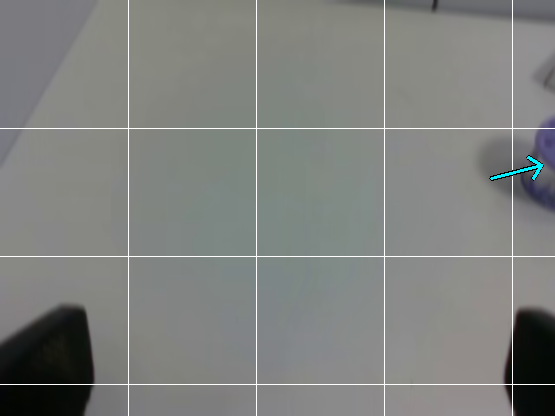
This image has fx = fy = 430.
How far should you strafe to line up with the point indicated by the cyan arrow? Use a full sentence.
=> The left-right offset of the point indicated by the cyan arrow with respect to the end effector is 25.1 cm right.
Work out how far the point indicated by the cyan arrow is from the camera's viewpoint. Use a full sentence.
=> The distance from the camera to the point indicated by the cyan arrow comes out to 41.1 cm.
